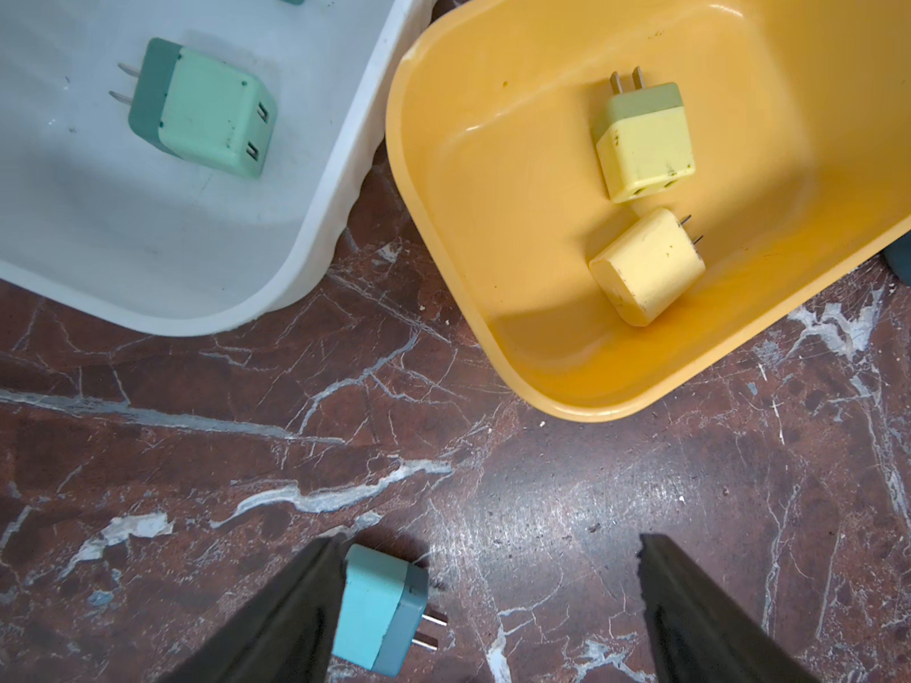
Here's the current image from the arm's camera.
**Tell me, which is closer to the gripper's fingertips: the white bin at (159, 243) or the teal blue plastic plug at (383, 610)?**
The teal blue plastic plug

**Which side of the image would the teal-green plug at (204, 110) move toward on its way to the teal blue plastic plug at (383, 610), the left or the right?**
Right

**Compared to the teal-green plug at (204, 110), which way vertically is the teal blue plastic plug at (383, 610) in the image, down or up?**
Down

